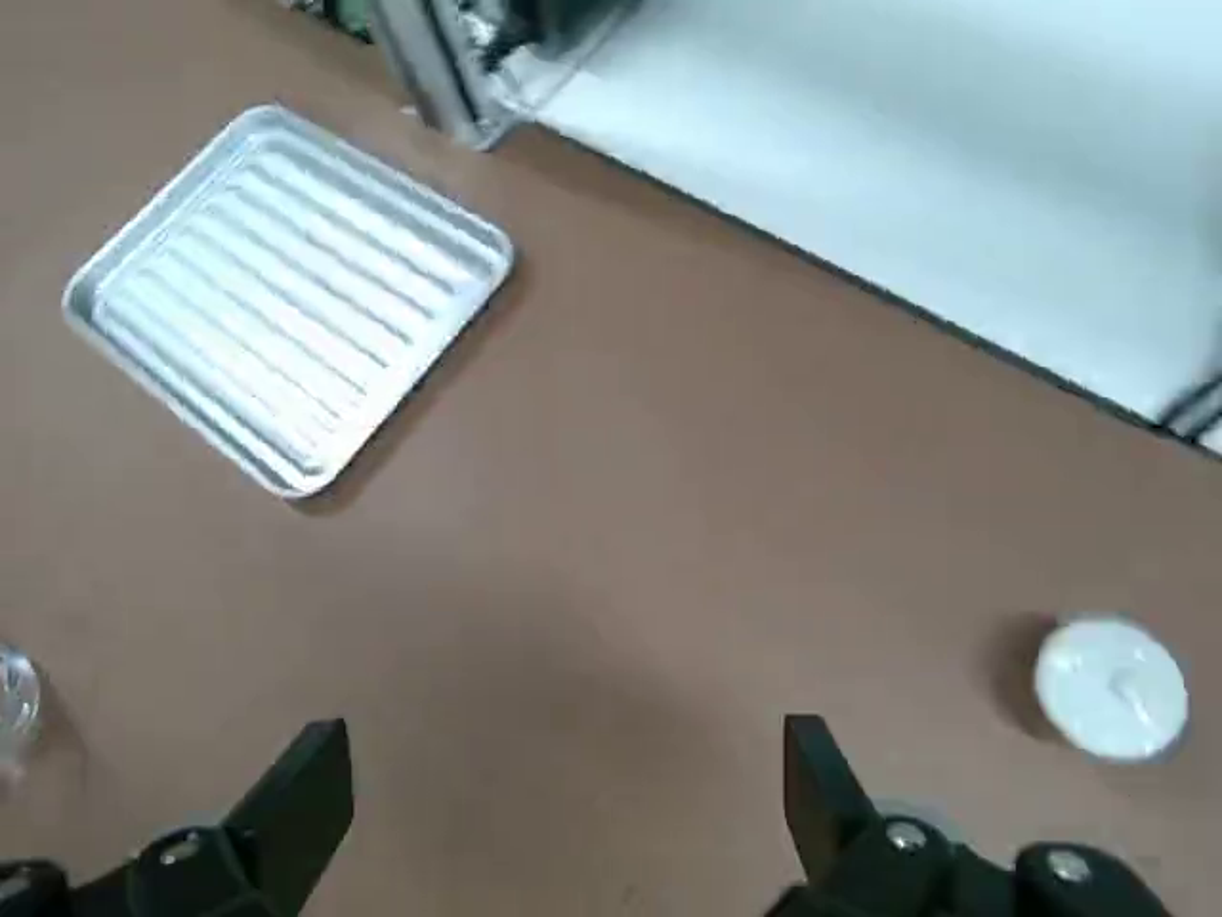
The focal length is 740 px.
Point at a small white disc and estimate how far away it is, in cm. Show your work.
Position in the image: (1110, 684)
Edge pixels: (1111, 618), (1111, 759)
Size in the image = 759 - 618 = 141 px
Actual size ~ 5.2 cm
Depth = focal length * actual size / size in the image = 740 * 5.2 / 141 = 27.3 cm
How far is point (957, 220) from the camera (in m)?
0.407
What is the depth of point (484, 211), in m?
0.460
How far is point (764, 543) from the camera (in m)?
0.358
